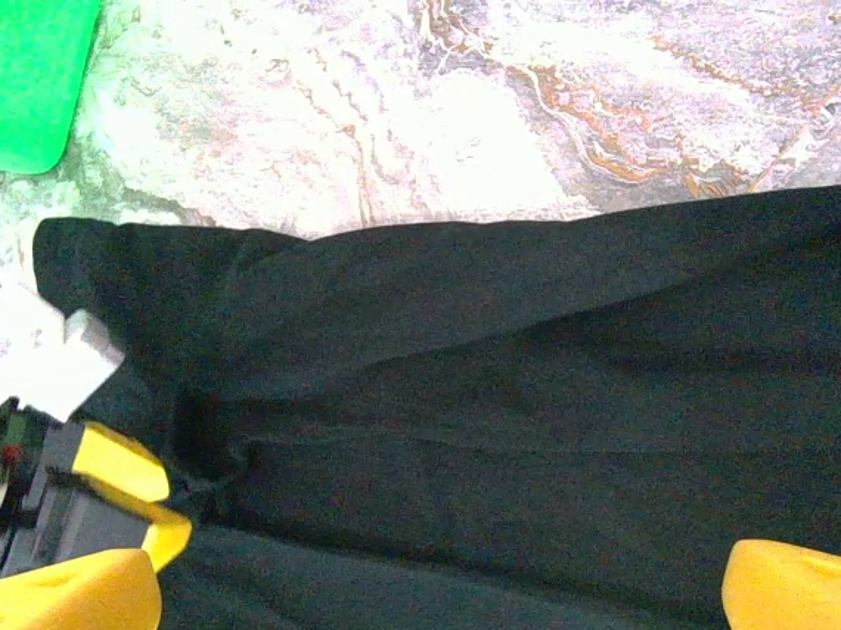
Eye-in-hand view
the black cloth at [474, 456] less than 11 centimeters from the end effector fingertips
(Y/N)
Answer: N
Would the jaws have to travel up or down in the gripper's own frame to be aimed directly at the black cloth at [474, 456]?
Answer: down
